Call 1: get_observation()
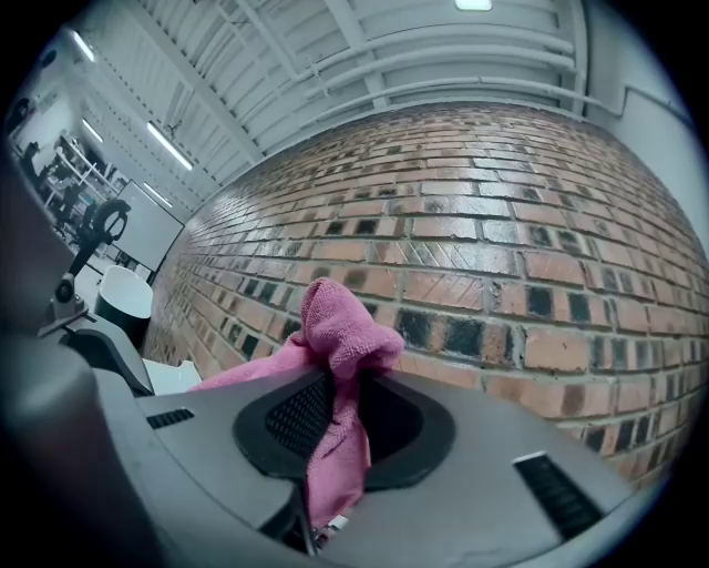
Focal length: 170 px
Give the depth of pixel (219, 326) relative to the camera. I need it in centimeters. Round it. 39
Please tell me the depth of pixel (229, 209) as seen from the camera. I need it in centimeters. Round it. 97
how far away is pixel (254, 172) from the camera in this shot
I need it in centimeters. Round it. 132
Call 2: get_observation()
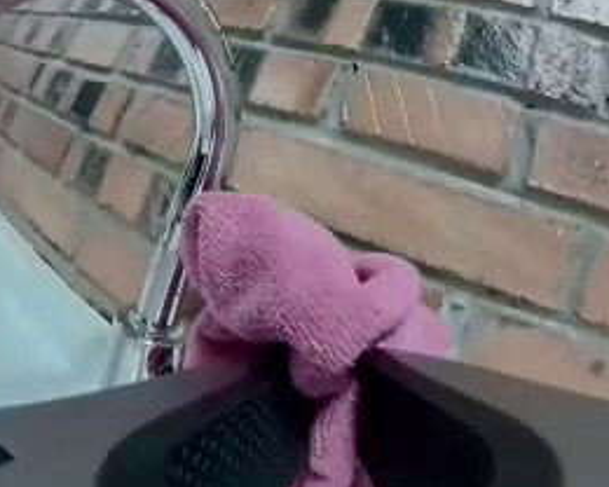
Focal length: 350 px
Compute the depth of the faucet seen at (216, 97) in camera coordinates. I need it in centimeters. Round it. 15
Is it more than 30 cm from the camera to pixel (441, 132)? No.
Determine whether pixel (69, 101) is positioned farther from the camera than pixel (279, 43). Yes.
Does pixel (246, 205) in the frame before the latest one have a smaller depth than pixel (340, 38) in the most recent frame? No.
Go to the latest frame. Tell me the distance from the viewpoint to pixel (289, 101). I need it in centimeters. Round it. 24
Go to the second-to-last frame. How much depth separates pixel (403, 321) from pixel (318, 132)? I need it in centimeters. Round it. 91
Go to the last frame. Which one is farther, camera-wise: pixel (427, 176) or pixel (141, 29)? pixel (141, 29)
